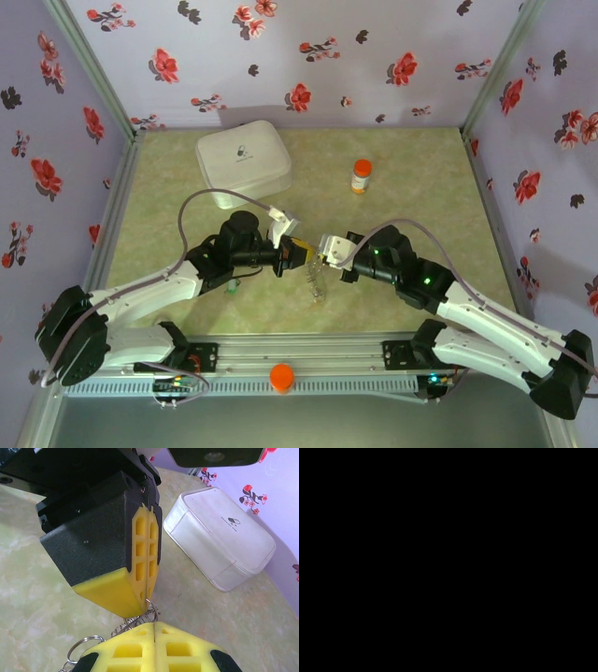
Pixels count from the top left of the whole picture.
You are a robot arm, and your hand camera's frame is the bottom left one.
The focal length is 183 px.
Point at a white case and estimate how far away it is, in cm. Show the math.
Location: (224, 537)
Opposite edges: (179, 497), (255, 574)
Size in pixels = √((255 - 179)² + (574 - 497)²) = 108 px
True size ≈ 24.3 cm
Depth = focal length × true size / size in pixels = 183 × 24.3 / 108 = 41.2 cm
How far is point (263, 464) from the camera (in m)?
0.599
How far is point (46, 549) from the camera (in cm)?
10.0
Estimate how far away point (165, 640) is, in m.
0.072
